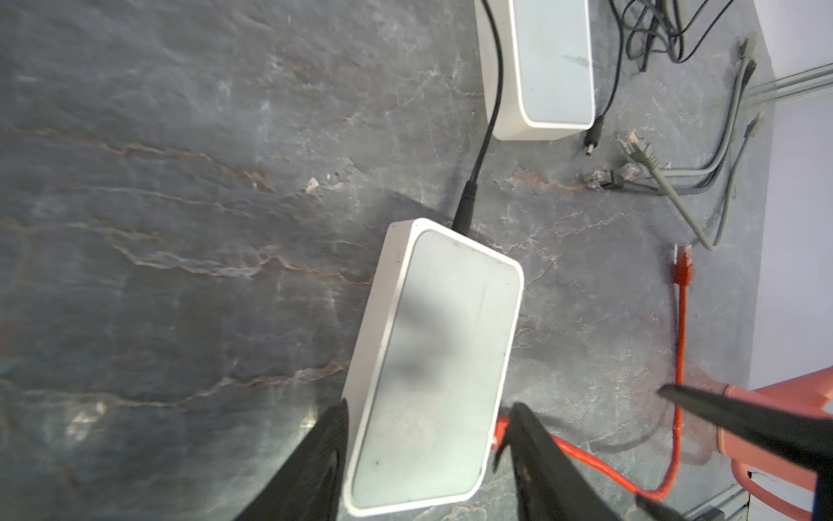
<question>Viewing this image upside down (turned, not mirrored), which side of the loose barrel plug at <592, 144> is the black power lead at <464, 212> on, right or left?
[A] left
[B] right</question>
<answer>[B]</answer>
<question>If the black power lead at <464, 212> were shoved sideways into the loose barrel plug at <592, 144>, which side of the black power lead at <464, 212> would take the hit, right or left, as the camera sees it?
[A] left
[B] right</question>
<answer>[B]</answer>
